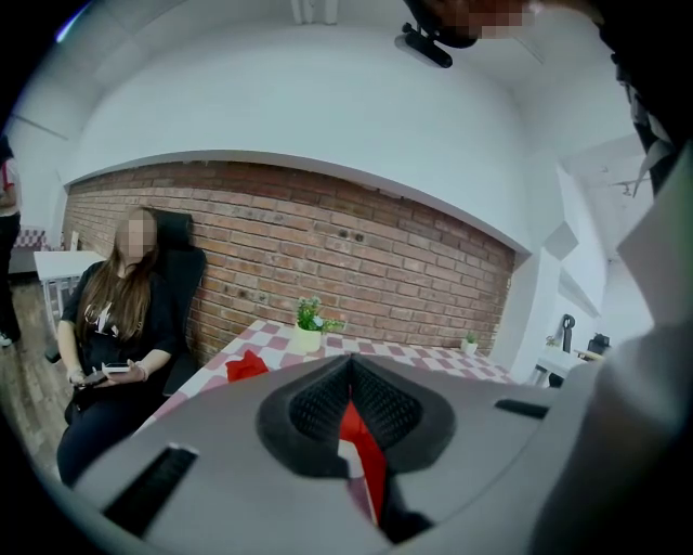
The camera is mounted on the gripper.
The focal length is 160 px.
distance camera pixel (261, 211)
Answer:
0.636 meters.
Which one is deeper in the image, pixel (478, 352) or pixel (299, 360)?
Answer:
Pixel (478, 352).
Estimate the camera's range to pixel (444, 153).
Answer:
0.563 meters.
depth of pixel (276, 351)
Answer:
0.469 meters.
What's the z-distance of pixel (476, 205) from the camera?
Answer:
0.602 meters.
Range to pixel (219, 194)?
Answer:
0.602 meters.
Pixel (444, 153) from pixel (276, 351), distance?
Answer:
1.021 meters.
